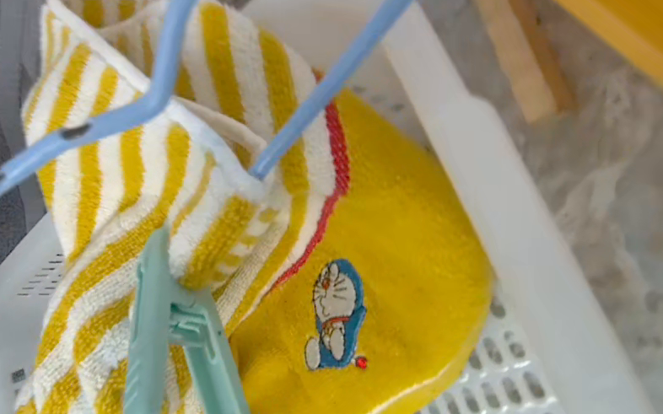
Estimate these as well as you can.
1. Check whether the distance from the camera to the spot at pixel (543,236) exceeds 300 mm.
No
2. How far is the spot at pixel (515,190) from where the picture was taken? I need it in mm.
141 mm
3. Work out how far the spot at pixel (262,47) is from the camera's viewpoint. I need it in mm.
169 mm
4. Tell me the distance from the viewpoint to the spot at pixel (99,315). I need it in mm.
166 mm
